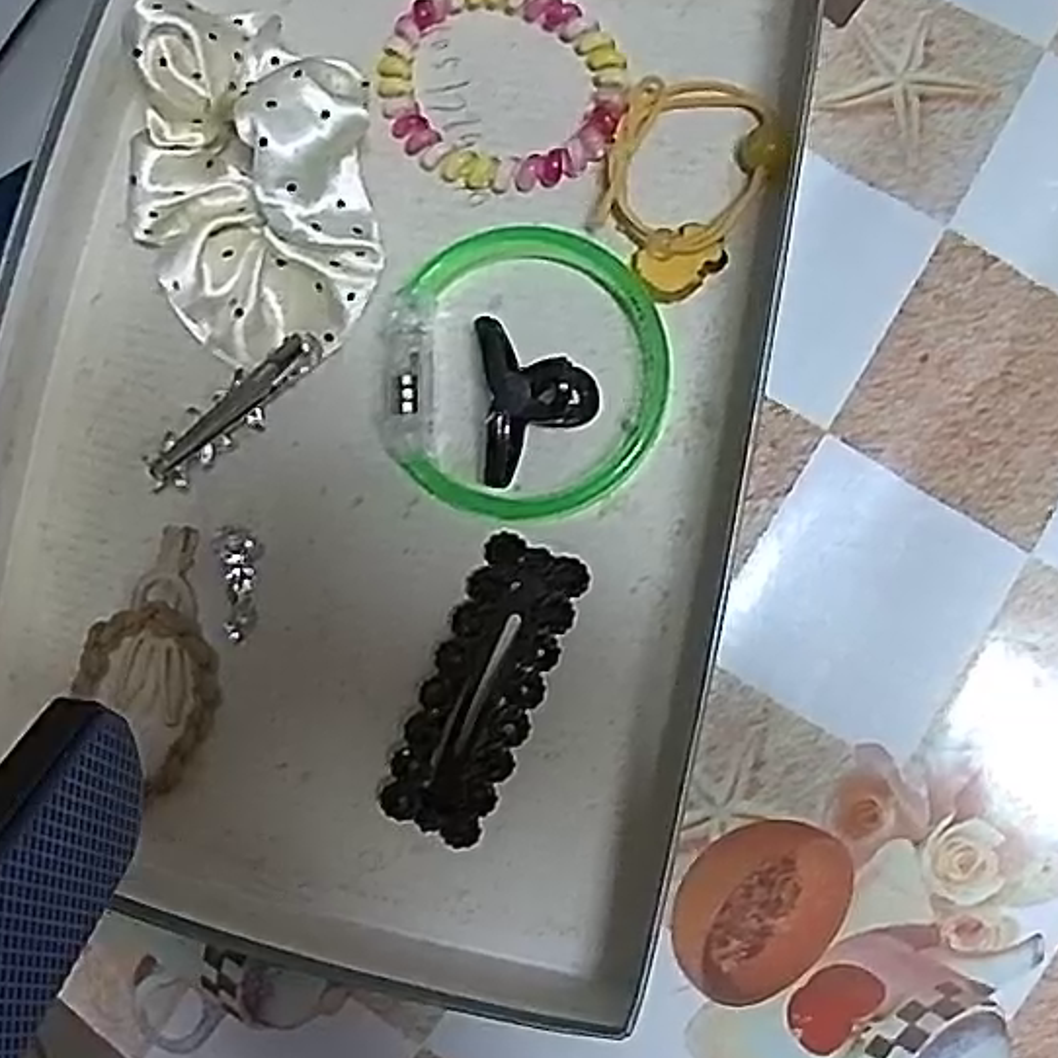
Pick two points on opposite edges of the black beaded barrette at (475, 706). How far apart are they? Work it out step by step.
Real span ≈ 8.2 cm
Edge pixels: (422, 832), (544, 546)
Span in pixels = sqrt((544 - 422)^2 + (832 - 546)^2) = 311 px
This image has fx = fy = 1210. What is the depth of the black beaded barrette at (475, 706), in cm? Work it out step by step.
Depth = focal length * real span / span in pixels = 1210 * 8.2 / 311 = 31.9 cm
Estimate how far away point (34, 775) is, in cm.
9.0
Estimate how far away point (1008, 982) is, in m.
0.278
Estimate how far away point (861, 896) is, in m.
0.287
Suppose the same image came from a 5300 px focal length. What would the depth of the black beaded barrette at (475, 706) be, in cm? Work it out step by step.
Depth = focal length * real span / span in pixels = 5300 * 8.2 / 311 = 139.7 cm
